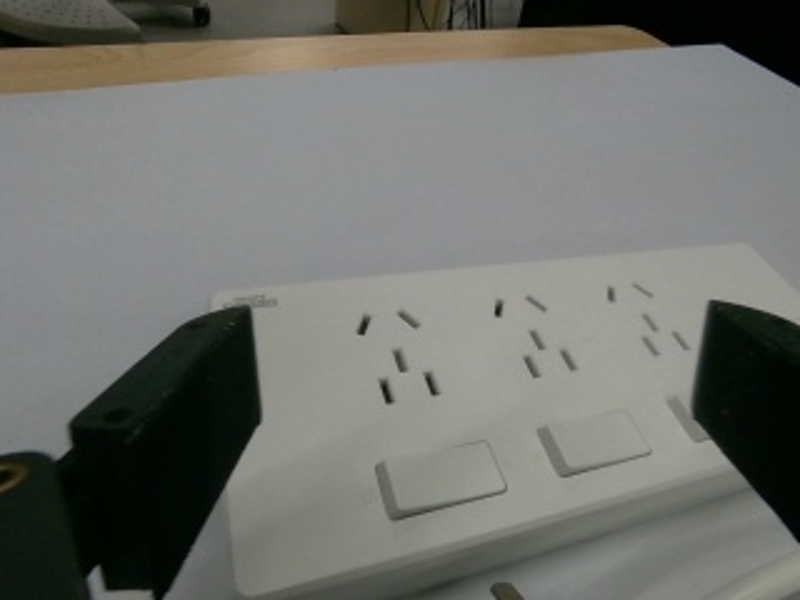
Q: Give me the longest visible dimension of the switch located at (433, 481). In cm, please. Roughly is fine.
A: 3 centimeters
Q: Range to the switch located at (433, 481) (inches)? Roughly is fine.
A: 5 inches
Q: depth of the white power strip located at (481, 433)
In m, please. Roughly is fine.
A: 0.14 meters
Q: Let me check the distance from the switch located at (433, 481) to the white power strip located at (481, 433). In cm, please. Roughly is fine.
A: 2 centimeters
